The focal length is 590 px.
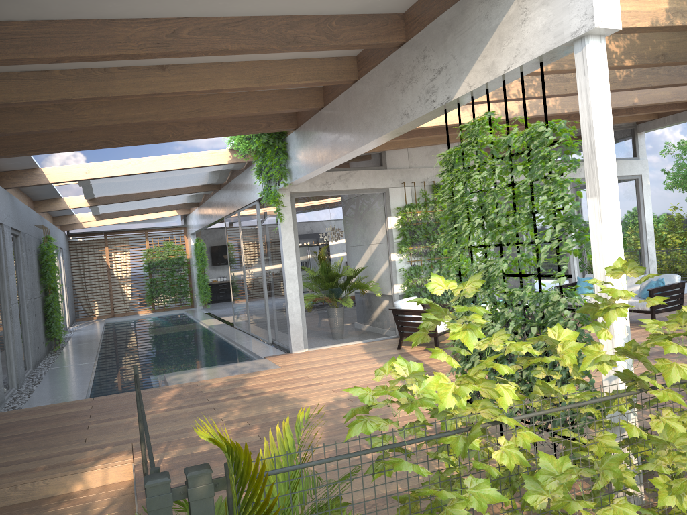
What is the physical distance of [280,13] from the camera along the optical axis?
486 centimetres

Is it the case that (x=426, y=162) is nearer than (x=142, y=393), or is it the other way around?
(x=142, y=393)

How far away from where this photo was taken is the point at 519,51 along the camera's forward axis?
3860mm

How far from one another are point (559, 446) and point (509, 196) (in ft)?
6.36

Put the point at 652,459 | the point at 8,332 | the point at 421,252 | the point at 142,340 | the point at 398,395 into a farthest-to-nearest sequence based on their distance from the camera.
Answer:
the point at 142,340, the point at 421,252, the point at 8,332, the point at 652,459, the point at 398,395

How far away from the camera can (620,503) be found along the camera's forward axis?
2.01 metres

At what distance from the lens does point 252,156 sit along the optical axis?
10214mm

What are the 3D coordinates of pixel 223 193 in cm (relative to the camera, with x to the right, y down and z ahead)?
(-290, -155, 1439)

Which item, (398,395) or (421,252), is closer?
(398,395)

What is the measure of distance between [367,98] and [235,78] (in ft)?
4.43

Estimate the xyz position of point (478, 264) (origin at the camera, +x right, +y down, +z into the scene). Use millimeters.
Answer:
(1040, 54, 4599)

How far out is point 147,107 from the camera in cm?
667

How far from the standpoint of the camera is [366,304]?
1034cm

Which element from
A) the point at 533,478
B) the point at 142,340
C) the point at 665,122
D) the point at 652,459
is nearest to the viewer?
the point at 533,478

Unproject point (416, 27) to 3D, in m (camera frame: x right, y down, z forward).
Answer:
(0.63, -1.97, 5.11)

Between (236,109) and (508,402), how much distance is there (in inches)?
216

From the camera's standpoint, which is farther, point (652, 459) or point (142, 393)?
point (142, 393)

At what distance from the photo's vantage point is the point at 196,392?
7.49 meters

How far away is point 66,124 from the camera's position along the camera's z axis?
6.37 m

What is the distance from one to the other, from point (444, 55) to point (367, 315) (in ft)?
20.4

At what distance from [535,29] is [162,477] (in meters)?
3.29

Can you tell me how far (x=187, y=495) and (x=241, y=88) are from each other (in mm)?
4699

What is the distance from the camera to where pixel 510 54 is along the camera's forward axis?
3.94 metres
